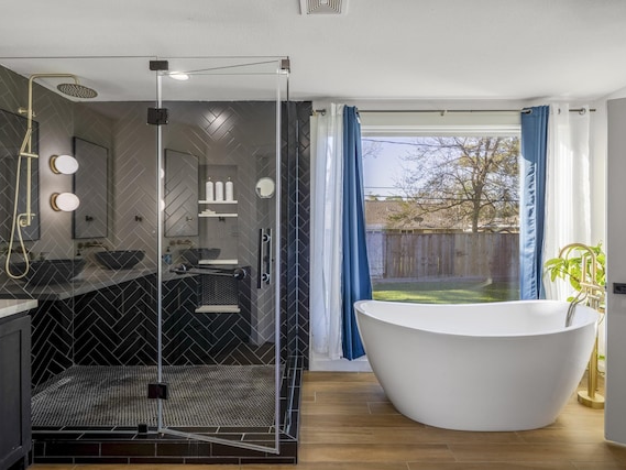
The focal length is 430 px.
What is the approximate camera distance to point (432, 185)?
3.83 m

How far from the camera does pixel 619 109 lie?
97.1 inches

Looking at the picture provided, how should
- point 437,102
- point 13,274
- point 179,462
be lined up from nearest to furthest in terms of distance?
point 179,462
point 13,274
point 437,102

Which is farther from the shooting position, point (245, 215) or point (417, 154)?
point (417, 154)

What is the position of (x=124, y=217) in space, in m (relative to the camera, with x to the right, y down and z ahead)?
(-1.50, -0.14, 3.43)

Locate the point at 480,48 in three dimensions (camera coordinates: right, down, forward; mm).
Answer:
(1019, -1133, 2622)

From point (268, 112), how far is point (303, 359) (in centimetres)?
206

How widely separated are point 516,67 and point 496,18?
2.65 ft

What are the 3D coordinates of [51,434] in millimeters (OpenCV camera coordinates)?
(-1434, 1091, 2359)

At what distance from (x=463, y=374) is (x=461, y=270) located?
4.78 ft

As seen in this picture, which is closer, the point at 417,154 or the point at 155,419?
the point at 155,419

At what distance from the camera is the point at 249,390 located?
3034 millimetres

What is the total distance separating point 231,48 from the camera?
2667 millimetres

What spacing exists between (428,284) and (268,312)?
5.24 feet

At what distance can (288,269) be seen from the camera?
11.4 feet

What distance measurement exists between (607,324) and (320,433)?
1.82 metres

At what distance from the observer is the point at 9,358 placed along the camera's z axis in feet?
6.51

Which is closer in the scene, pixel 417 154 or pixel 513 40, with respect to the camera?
pixel 513 40

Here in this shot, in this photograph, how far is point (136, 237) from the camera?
341cm

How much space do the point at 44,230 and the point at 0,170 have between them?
0.54 meters

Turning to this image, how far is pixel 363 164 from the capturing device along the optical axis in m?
3.83

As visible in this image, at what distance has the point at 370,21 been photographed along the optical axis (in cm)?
228

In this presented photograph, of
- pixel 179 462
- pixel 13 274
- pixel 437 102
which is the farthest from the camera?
pixel 437 102
